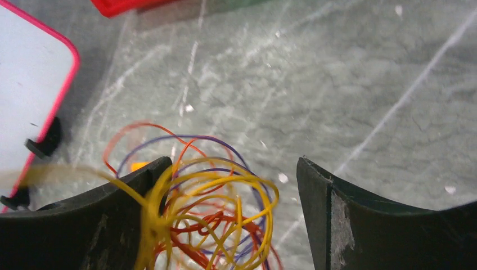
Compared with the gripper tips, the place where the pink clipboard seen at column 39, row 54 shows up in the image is higher.
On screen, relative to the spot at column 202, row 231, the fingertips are higher.
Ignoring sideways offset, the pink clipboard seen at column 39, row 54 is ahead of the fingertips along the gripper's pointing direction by 15.8 centimetres.
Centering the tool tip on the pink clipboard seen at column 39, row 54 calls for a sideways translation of 22.2 centimetres to the left.
